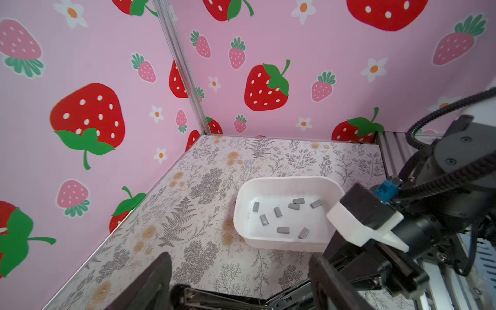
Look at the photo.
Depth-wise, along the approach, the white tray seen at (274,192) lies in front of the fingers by 33.5 cm.
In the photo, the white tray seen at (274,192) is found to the right of the gripper.
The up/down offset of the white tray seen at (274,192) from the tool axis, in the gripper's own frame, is 19.8 cm down.
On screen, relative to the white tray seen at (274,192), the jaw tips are lower.
